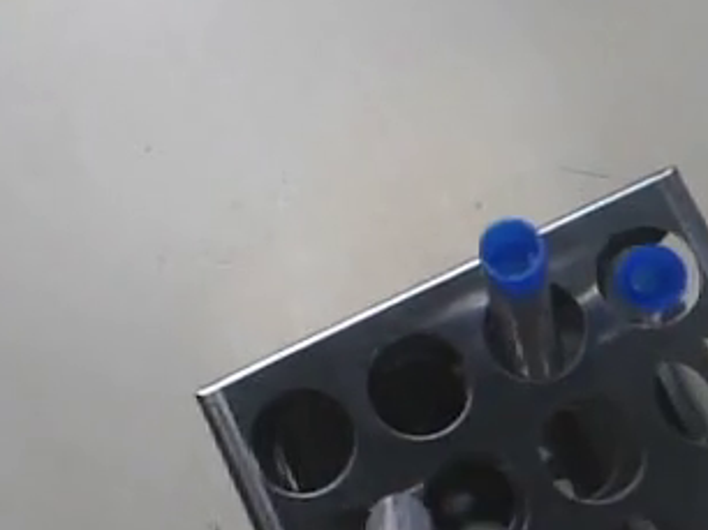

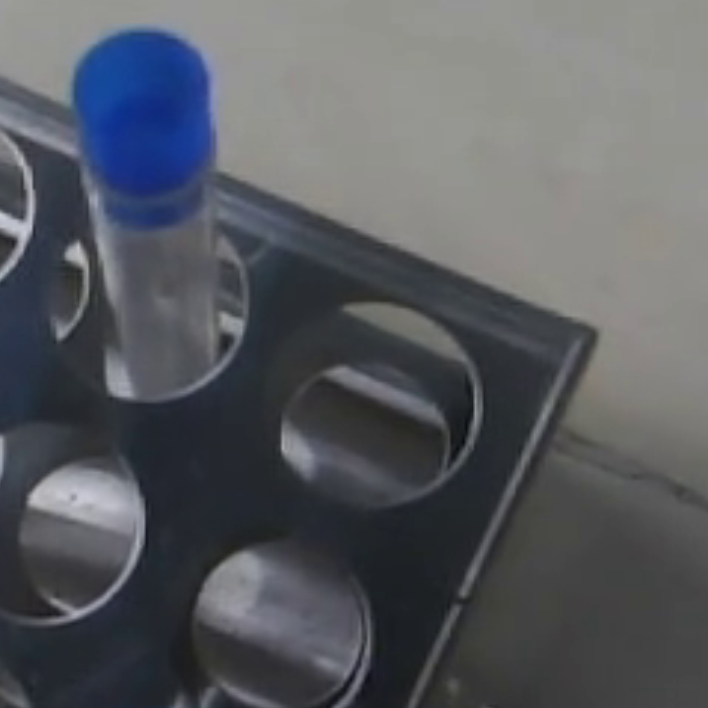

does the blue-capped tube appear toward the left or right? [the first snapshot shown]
right
